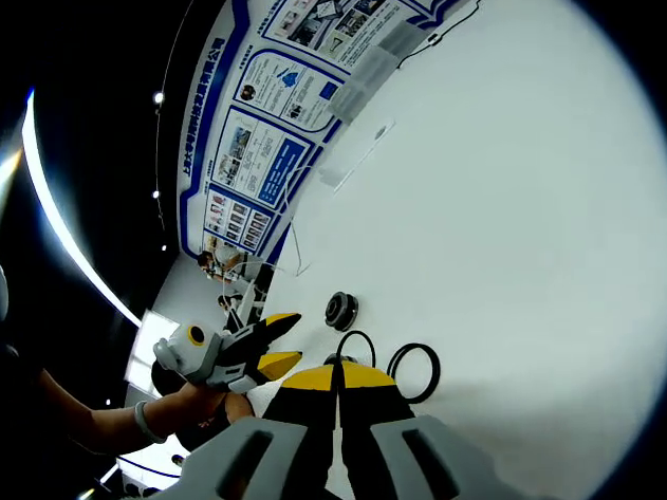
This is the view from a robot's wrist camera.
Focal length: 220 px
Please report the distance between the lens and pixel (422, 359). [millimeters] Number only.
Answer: 131
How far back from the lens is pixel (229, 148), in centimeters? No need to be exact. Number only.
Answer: 224
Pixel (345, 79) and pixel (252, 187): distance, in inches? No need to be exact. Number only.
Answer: 69
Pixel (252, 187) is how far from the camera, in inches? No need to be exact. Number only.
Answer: 106
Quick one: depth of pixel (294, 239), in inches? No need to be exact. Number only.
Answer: 32
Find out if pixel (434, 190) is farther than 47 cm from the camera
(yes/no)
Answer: No.
